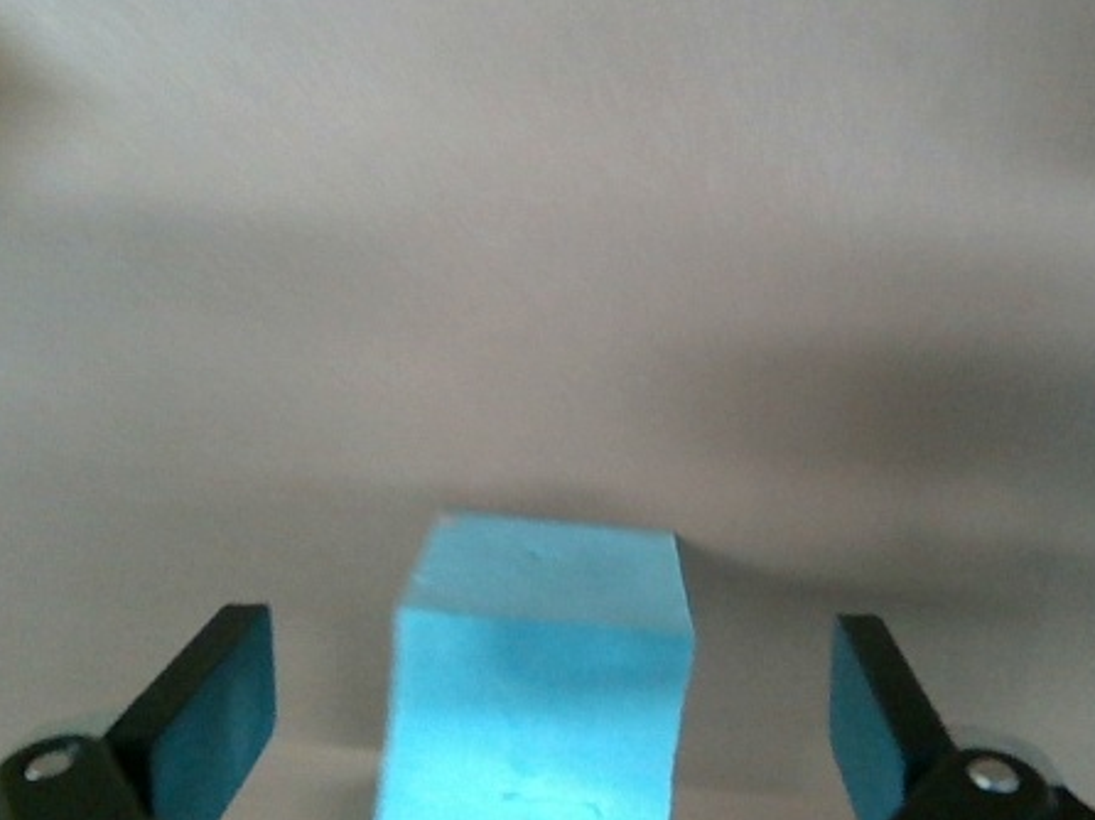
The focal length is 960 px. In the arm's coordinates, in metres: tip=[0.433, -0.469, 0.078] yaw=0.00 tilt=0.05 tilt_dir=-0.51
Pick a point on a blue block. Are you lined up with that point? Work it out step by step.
Blue block: at (543, 634)
Where the gripper would land: (561, 507)
Gap right in the picture ≈ -0.003 m
Gap up in the picture ≈ -0.007 m
Picture right, in the arm's axes = (cos(yaw), sin(yaw)) = (cos(0.00), sin(0.00)) = (1.000, 0.000)
Picture up, in the arm's axes = (-sin(yaw), cos(yaw)) = (0.000, 1.000)
Move = gap right * picture right + gap up * picture up = -0.003 * (1.000, 0.000) + (-0.007) * (0.000, 1.000) = (-0.003, -0.007) m
Target = tip + move = (0.433, -0.469) + (-0.003, -0.007) = (0.430, -0.476) m
Distance to move = sqrt((-0.003)^2 + (-0.007)^2) = 0.008 m
Lined up (within 0.02 m)? 0.008 < 0.02, so yes
